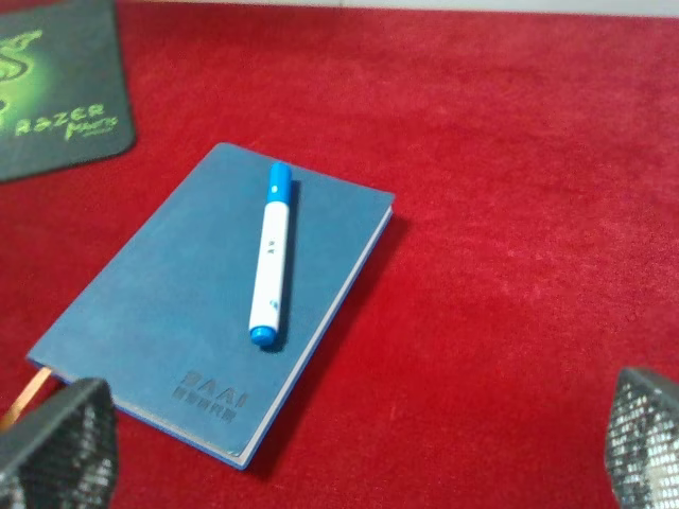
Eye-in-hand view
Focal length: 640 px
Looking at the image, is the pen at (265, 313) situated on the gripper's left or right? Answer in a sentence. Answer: For the pen, it's left.
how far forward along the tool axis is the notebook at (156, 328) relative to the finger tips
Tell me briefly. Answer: About 10.0 inches.
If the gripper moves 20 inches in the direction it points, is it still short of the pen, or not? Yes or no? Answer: No.
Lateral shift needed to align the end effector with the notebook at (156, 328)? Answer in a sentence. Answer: It's 4.6 inches to the left.
